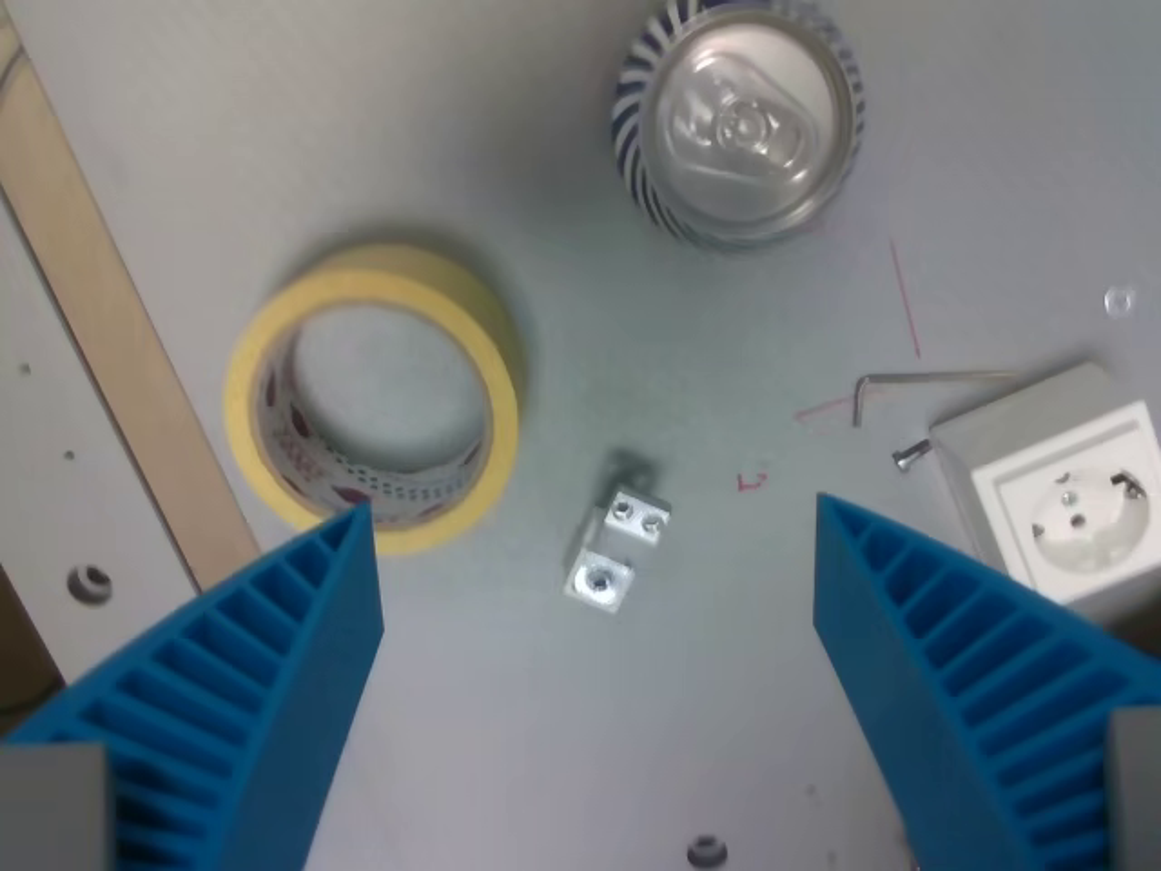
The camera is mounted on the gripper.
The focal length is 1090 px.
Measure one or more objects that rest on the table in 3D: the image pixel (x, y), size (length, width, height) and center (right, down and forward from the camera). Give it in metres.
yellow tape roll: [305, 479], [0.096, 0.096, 0.052], [-0.068, -0.017, 0.388] m

